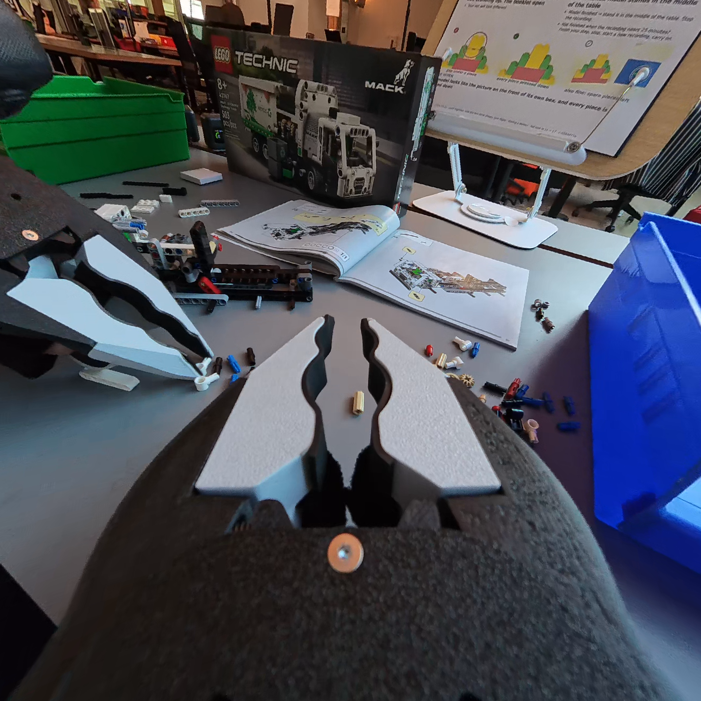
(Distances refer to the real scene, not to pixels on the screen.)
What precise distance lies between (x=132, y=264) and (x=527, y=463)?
0.782 feet

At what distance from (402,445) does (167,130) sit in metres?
0.715

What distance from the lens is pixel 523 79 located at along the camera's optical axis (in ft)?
1.225

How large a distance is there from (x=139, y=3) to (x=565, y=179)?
6.942 m

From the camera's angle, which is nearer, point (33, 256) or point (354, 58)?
point (33, 256)

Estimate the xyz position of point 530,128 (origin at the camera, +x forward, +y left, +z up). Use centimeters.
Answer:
(37.0, -22.7, 27.9)

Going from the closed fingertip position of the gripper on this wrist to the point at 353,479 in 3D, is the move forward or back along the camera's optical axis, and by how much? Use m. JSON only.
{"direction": "forward", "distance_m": 0.022}

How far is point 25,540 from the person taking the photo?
139 mm

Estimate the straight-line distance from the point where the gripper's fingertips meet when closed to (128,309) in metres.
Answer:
0.224

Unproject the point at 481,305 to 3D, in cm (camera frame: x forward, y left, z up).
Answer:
(32.2, -14.3, 4.9)

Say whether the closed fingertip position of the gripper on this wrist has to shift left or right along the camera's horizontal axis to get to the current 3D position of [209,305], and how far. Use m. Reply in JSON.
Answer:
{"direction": "left", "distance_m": 0.128}

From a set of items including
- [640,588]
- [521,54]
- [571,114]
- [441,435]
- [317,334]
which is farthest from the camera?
[521,54]

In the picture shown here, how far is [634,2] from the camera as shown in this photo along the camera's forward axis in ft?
1.050

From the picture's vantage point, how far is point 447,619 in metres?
0.043

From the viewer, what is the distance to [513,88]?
1.245 ft

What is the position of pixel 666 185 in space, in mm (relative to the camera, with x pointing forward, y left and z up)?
(2440, -2622, 1371)

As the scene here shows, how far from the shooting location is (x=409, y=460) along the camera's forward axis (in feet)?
0.227

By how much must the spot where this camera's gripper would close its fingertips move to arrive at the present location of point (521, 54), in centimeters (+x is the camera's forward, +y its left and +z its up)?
(22.2, -21.8, 36.1)

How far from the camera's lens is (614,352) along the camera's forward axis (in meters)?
0.231

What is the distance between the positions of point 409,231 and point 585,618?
17.70 inches

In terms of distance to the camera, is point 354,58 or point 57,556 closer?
point 57,556

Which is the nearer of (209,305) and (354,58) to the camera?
(209,305)

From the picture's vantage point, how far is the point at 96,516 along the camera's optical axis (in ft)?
0.489

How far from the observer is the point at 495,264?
39.5 cm

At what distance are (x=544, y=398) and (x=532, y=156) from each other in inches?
12.83

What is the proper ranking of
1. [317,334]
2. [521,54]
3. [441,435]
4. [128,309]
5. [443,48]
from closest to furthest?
[441,435] → [317,334] → [128,309] → [521,54] → [443,48]

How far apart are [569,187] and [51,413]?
216.9cm
